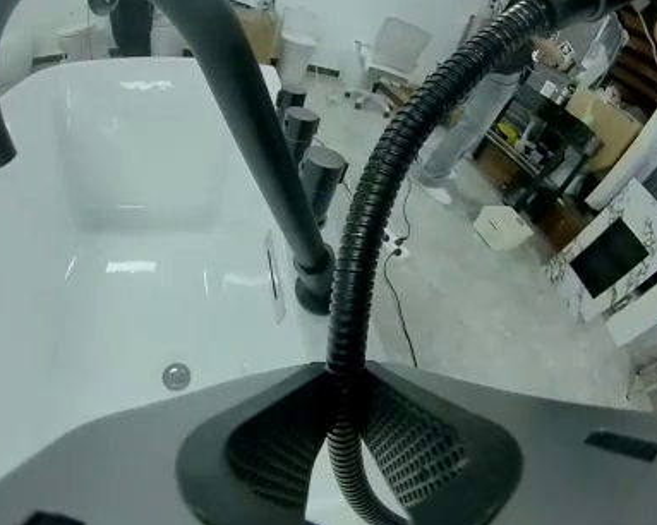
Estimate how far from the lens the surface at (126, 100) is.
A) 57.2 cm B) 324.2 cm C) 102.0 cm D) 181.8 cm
A
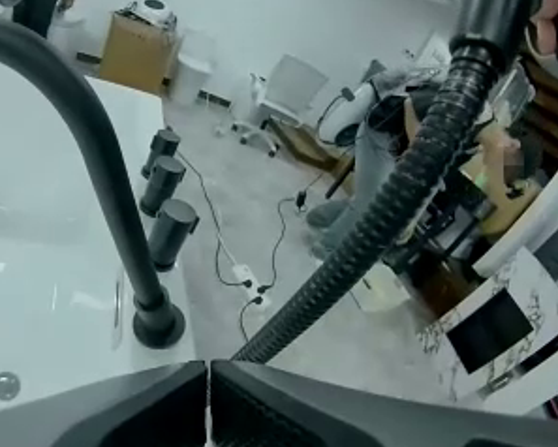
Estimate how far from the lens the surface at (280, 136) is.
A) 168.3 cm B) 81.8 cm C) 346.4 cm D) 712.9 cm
C
